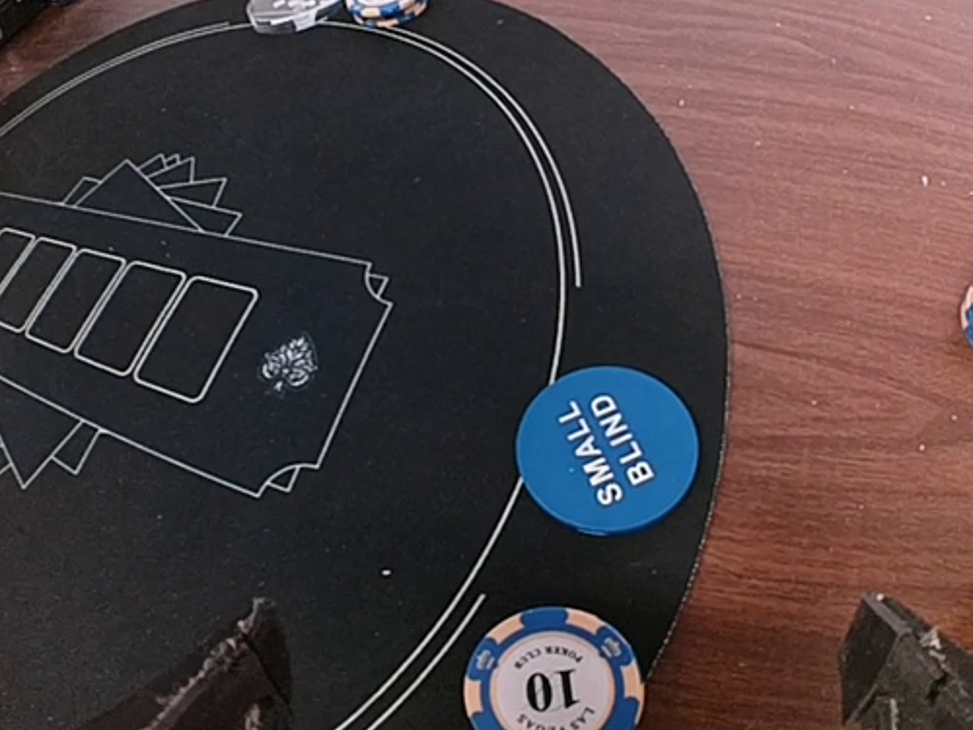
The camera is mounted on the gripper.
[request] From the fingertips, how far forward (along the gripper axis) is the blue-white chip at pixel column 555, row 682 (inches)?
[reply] approx. 0.9 in
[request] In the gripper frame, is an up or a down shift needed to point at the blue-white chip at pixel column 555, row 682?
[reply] down
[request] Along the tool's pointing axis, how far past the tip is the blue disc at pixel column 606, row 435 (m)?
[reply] approx. 0.083 m
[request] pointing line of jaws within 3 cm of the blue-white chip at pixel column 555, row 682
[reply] no
